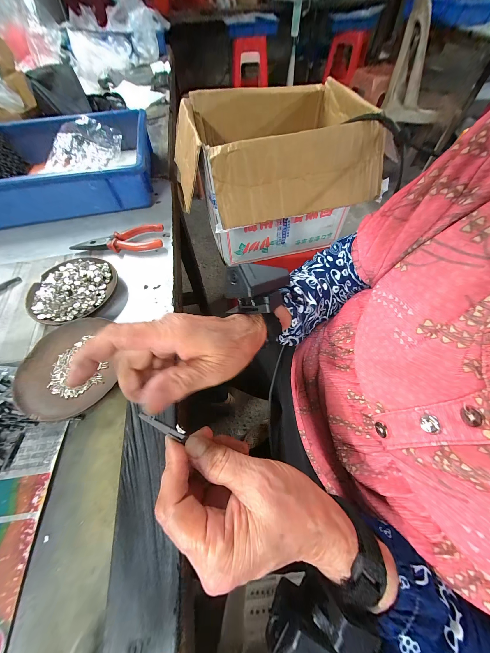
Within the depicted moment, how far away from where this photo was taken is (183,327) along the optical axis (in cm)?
14.8

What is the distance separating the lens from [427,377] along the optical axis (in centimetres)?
15.8

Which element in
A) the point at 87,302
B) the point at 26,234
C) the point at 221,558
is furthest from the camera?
the point at 26,234

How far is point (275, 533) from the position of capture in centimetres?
12.0

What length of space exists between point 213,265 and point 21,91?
0.872 m

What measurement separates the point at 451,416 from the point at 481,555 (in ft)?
0.249

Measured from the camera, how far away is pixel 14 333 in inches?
10.96

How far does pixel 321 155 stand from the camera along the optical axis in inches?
12.94

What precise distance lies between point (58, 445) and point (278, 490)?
21.5 centimetres

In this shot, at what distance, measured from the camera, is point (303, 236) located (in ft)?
1.575

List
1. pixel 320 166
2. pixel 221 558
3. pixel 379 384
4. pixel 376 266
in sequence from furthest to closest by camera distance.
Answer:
1. pixel 320 166
2. pixel 376 266
3. pixel 379 384
4. pixel 221 558

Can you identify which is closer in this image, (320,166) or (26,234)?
(320,166)

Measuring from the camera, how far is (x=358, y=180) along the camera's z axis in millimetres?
354

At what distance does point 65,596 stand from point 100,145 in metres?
0.672

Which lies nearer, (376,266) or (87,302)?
(376,266)

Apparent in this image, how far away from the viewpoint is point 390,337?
17.7 cm

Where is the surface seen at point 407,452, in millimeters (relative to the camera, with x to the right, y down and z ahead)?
(122, 94, 160)

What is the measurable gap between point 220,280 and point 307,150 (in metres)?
0.922

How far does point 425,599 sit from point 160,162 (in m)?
0.752

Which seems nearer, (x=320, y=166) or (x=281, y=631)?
(x=281, y=631)

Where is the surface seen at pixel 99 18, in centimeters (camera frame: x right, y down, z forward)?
(-76.4, -161.6, 112.7)

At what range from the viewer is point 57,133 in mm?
451

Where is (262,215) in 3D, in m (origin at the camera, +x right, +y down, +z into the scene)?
(0.030, -0.183, 0.354)
